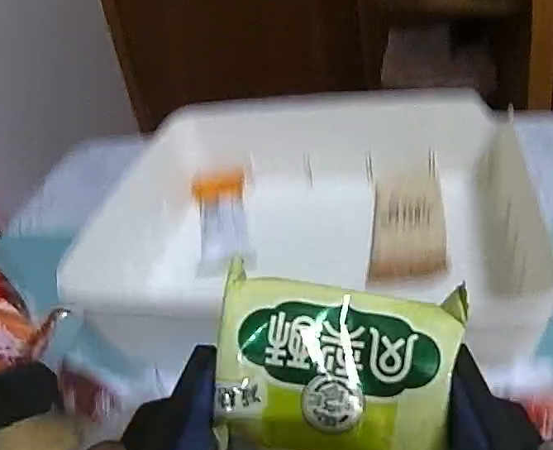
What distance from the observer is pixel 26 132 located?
1275 millimetres

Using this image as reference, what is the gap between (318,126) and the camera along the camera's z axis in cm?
45.7

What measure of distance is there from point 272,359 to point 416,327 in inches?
1.25

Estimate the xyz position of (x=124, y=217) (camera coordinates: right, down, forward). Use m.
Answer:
(-0.123, -0.006, 0.395)

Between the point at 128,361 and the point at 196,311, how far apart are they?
110 mm

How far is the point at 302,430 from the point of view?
0.102 meters

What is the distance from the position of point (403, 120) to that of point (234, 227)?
0.176 m

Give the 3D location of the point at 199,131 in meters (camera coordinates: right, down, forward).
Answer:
(-0.076, -0.092, 0.488)

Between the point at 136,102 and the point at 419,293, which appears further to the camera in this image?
the point at 136,102

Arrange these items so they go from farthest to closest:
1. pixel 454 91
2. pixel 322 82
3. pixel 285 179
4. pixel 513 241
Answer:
pixel 322 82 > pixel 454 91 > pixel 285 179 > pixel 513 241

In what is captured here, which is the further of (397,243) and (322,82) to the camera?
(322,82)

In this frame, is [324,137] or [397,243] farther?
[324,137]

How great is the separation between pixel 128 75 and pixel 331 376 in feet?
5.893

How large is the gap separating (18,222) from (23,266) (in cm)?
10.0

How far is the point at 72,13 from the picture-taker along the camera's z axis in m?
1.408

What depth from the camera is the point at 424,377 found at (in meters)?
0.101

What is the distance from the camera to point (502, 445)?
2.94 inches

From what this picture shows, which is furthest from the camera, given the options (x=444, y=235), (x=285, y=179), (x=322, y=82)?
(x=322, y=82)

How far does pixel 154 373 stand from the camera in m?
0.351

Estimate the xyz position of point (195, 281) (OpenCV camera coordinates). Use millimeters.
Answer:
(-69, 47, 421)

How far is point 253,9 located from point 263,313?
1550 millimetres

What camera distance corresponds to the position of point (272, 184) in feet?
1.654

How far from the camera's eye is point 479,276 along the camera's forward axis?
1.182 ft
